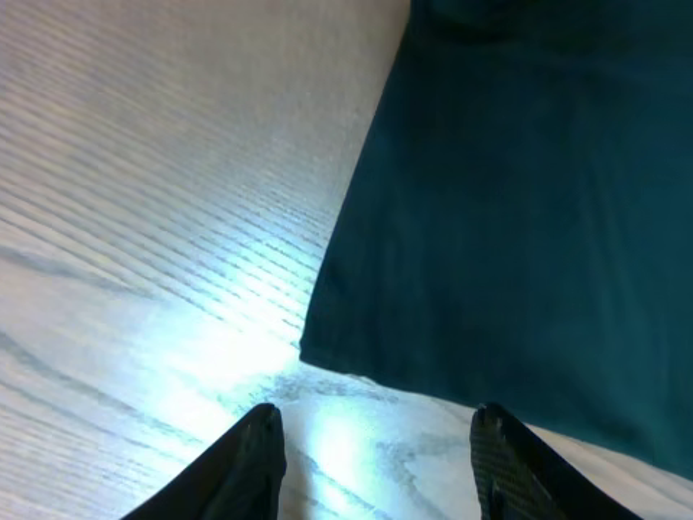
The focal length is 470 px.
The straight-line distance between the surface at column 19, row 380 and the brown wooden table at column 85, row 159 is 129 mm.
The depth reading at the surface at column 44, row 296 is 254 mm.
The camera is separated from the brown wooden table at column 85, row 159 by 237 mm.
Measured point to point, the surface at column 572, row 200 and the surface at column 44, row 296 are 278 mm apart.
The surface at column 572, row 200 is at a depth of 232 mm.
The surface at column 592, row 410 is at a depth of 256 mm.
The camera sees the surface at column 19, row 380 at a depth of 266 mm.
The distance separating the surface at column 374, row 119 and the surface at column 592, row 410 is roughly 202 mm.
